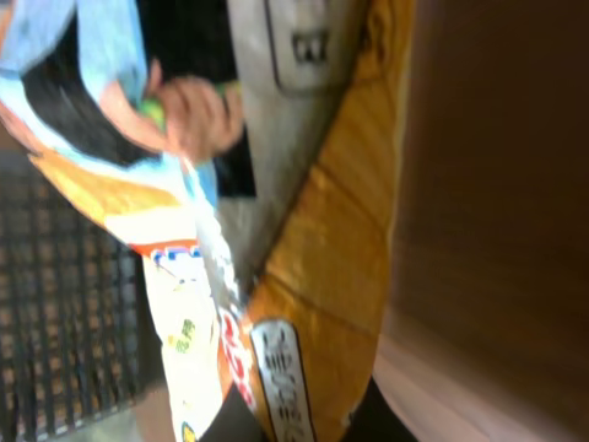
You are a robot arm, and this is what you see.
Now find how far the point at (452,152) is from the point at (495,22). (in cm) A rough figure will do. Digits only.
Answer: 5
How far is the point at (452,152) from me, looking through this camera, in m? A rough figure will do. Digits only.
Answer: 0.17
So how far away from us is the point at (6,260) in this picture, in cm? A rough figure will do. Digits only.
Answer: 43
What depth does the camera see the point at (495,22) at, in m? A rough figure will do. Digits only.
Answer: 0.15
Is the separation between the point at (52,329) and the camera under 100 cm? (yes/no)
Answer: Yes.
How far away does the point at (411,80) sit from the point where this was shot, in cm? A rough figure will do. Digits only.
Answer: 18
